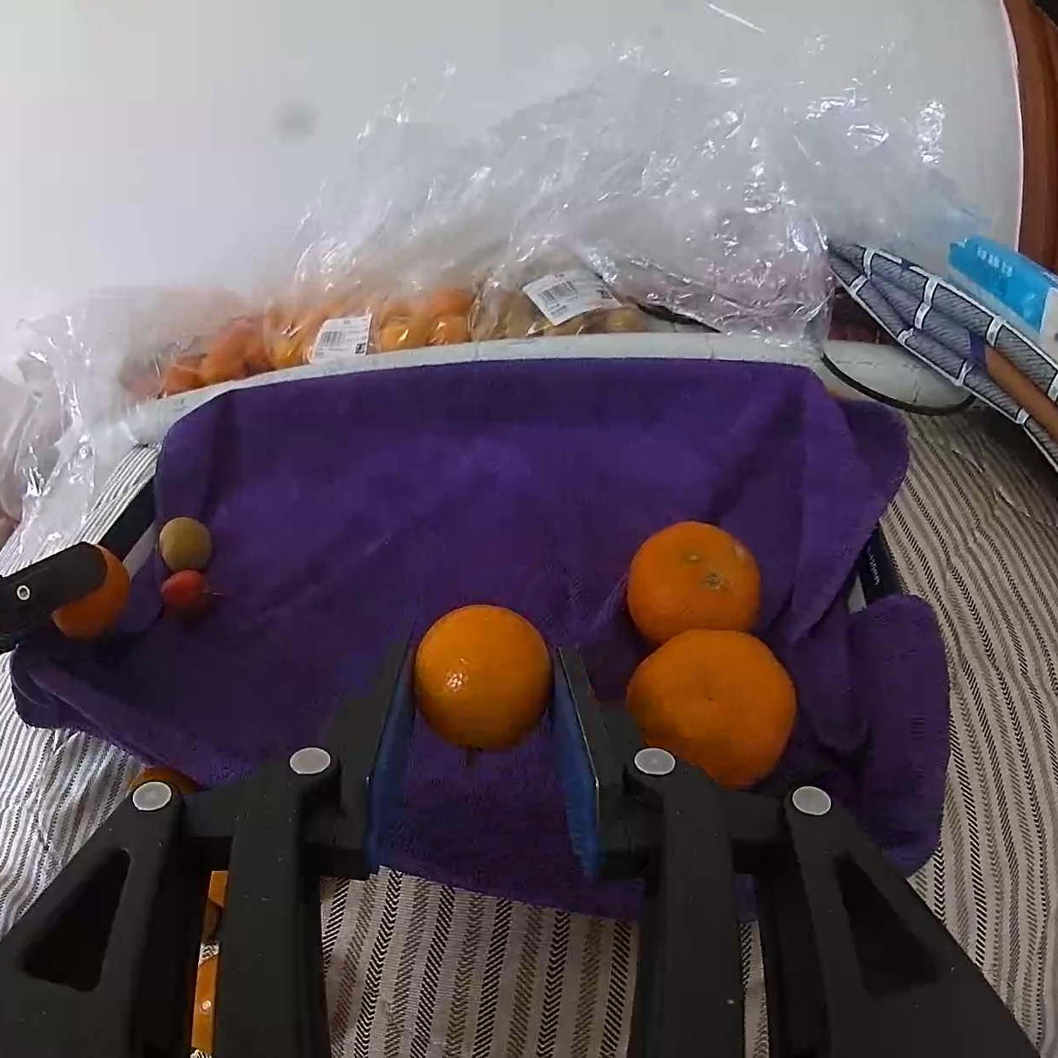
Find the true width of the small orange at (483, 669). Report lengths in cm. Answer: 2.8
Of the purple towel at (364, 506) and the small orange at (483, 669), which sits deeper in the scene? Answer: purple towel
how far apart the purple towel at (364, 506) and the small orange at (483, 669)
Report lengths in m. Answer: 0.149
